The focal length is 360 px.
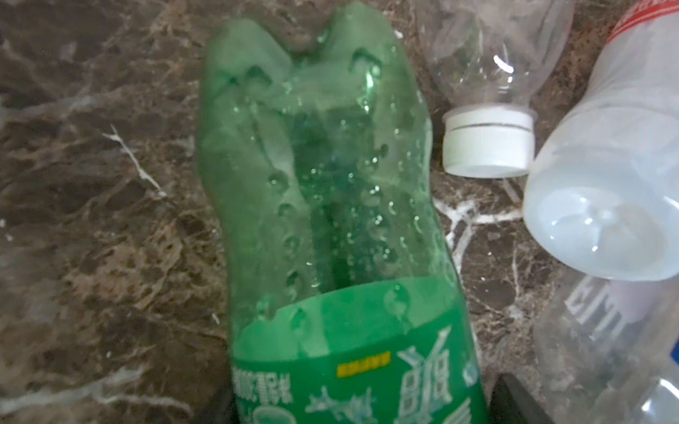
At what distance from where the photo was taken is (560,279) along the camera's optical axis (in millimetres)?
153

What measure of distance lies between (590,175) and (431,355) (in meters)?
0.071

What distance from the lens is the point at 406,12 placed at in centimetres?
14.4

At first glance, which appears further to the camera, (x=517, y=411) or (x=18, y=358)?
(x=18, y=358)

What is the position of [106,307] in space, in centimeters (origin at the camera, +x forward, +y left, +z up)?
(11.3, 6.8, -2.6)

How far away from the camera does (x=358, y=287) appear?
0.234 ft

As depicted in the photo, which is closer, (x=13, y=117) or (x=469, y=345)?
(x=469, y=345)

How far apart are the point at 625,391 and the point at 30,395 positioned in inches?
6.71

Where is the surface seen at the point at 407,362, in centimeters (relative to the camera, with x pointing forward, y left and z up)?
(6.9, -1.3, -2.7)

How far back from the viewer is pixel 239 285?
0.080m

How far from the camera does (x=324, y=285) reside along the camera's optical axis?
7.2cm

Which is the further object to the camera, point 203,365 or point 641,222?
point 203,365

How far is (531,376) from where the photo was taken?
14.5 centimetres

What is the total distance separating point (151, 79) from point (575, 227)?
14.7 cm

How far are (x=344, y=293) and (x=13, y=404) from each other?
101 mm

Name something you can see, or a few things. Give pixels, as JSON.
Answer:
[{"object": "green bottle", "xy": [332, 204]}]

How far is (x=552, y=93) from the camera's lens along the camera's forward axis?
0.527ft

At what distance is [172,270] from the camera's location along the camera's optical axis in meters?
0.118
